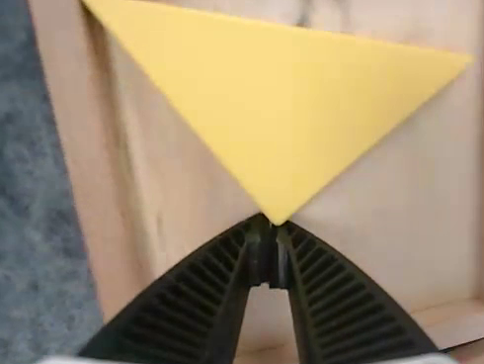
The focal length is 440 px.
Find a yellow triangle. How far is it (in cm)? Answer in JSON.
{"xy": [274, 109], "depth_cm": 11.4}
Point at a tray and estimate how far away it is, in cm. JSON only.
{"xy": [60, 128], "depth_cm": 10.5}
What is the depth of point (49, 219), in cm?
11.2
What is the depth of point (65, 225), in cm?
11.4
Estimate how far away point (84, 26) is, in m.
0.102
